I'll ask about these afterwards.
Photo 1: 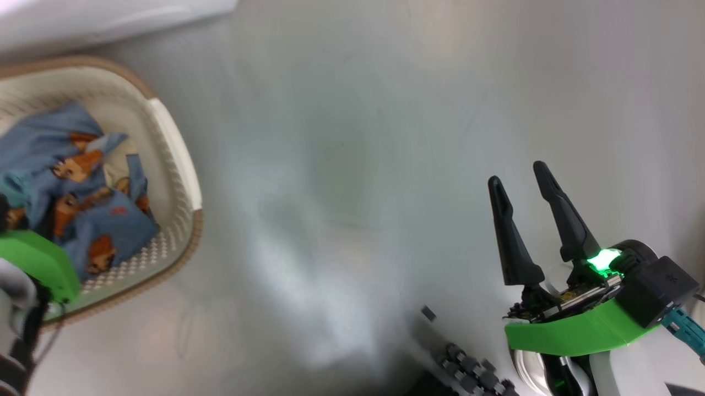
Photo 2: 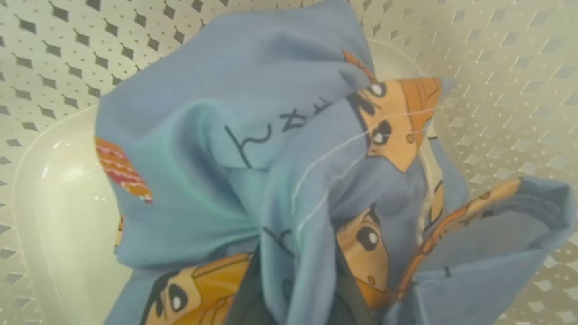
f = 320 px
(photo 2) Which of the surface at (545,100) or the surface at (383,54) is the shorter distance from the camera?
The surface at (545,100) is closest.
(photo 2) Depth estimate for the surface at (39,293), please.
About 153 mm.
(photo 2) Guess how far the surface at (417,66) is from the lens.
Looks like 174 mm.
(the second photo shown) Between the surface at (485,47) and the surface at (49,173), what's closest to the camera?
The surface at (485,47) is the nearer one.
